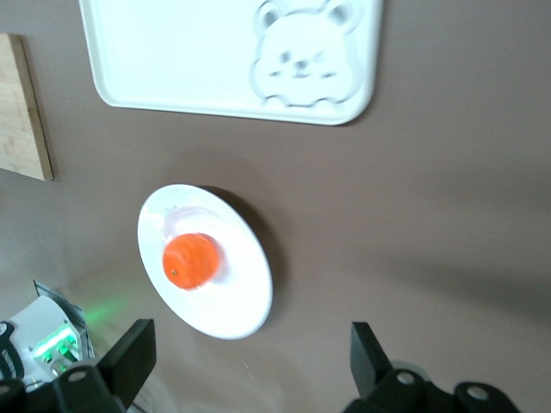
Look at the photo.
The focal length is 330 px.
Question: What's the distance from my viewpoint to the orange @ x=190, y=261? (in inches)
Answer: 16.5 inches

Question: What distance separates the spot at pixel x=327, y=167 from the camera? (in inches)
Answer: 13.6 inches

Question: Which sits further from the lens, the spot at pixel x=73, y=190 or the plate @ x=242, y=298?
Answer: The spot at pixel x=73, y=190

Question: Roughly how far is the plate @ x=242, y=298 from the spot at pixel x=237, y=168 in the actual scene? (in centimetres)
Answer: 17.4 centimetres

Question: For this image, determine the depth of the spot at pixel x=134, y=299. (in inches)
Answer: 24.0 inches

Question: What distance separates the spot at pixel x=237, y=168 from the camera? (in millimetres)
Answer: 403 millimetres

